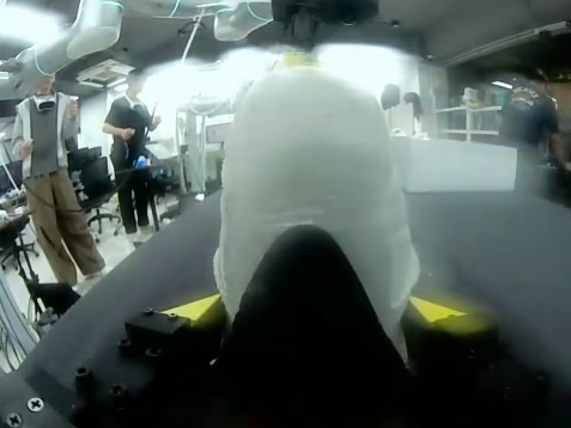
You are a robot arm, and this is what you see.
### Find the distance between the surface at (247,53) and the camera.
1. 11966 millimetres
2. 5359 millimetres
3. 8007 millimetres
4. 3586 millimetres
4

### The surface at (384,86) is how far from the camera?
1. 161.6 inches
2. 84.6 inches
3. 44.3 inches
1

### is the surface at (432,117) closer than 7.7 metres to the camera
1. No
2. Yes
2

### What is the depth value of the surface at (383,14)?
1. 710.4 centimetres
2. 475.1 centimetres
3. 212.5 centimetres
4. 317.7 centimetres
4

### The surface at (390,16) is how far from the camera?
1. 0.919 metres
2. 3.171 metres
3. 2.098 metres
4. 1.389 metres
2

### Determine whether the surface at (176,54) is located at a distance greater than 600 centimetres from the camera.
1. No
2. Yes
1

